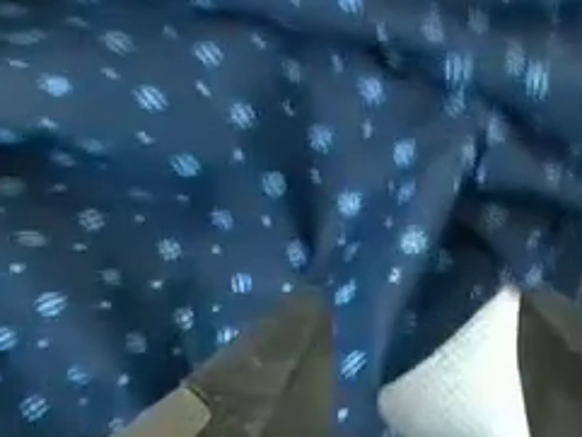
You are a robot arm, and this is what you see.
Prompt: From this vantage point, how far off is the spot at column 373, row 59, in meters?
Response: 0.178 m.

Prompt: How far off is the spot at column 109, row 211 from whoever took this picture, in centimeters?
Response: 16.4 cm.

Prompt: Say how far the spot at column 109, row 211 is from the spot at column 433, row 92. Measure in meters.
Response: 0.077 m.

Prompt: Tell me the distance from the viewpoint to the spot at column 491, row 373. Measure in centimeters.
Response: 16.5 cm.

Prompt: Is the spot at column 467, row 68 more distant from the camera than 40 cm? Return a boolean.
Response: False

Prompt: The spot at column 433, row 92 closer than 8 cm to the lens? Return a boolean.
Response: False

